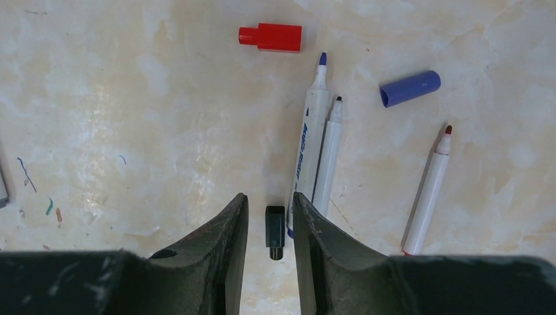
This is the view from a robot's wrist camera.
lens-to-white marker at pixel <315, 111> distance:
6.3 inches
the red cap at pixel <277, 37> length estimate:
1.3 inches
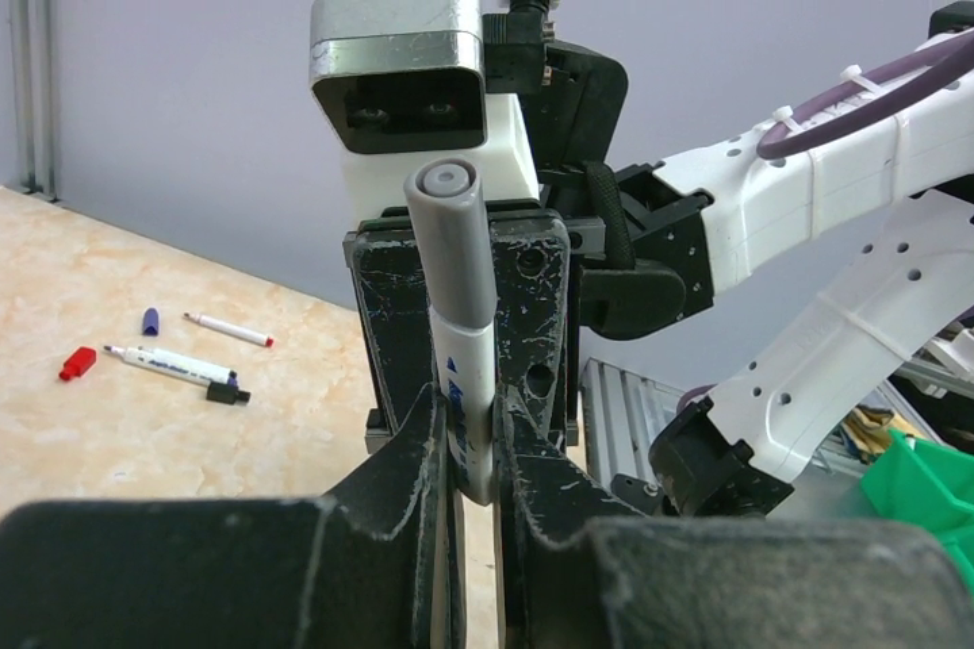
lens-to-red cap at pixel <80, 361> distance:
18.1 inches
the grey cap at pixel <443, 185> length estimate:
1.2 inches
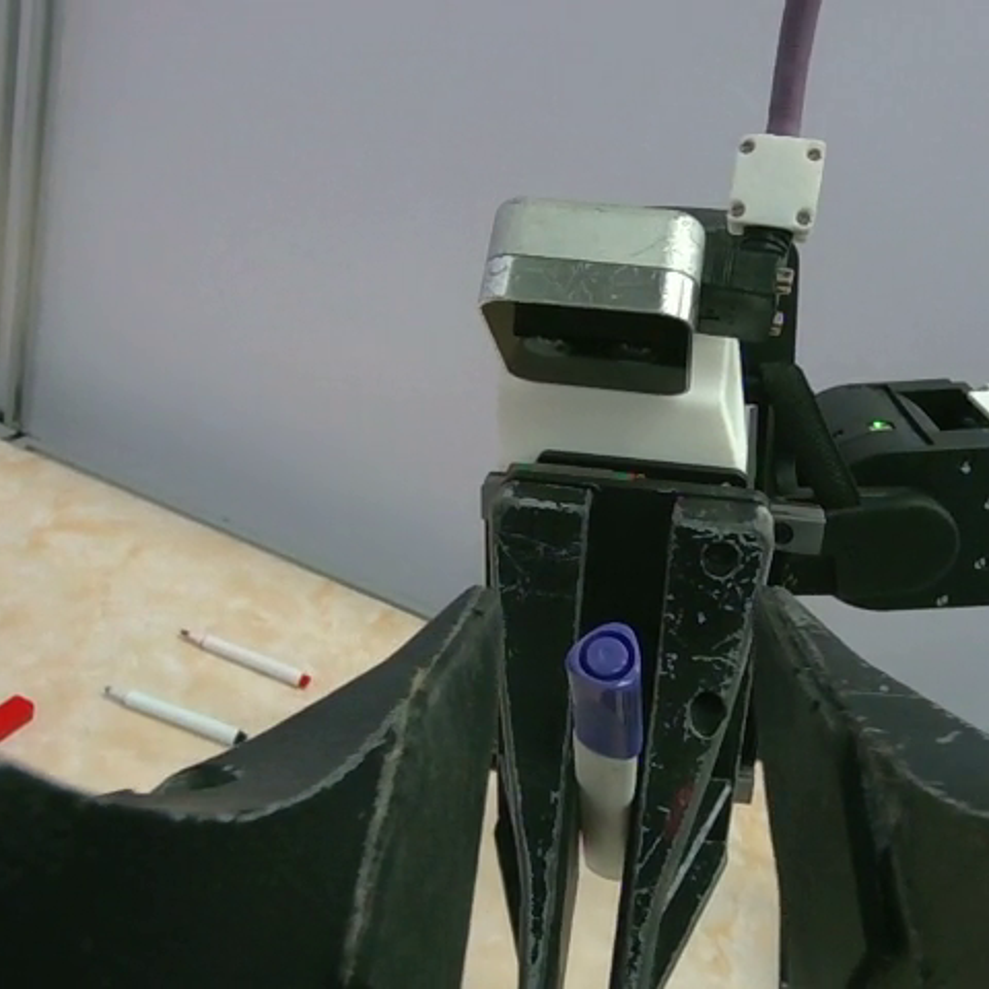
lens-to-purple cap distance:
5.9 inches
